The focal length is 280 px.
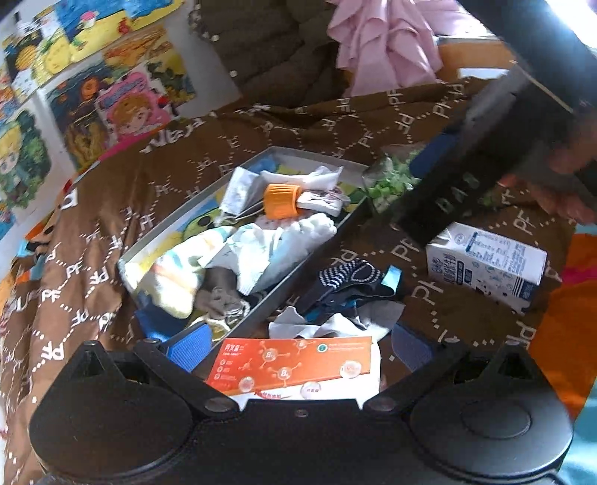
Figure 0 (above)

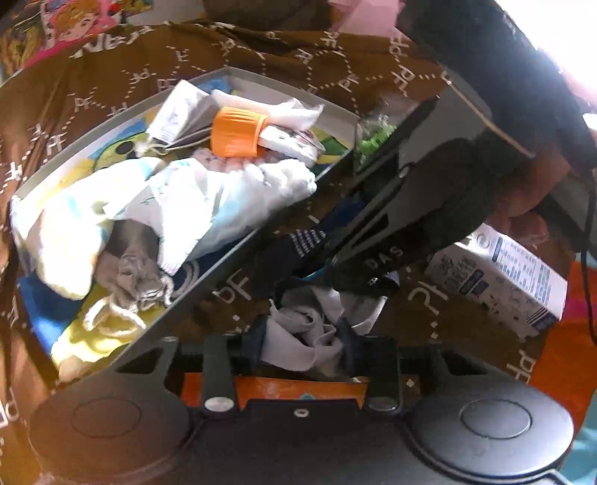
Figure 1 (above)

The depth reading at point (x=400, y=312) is 0.184 meters.
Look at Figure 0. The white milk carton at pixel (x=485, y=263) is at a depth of 0.198 meters.
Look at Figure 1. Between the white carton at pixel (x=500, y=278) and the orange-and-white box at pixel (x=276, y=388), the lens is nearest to the orange-and-white box.
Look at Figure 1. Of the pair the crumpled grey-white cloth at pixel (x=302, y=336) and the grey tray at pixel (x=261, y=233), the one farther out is the grey tray.
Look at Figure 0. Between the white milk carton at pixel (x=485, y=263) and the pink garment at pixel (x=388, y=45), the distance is 0.469 meters.
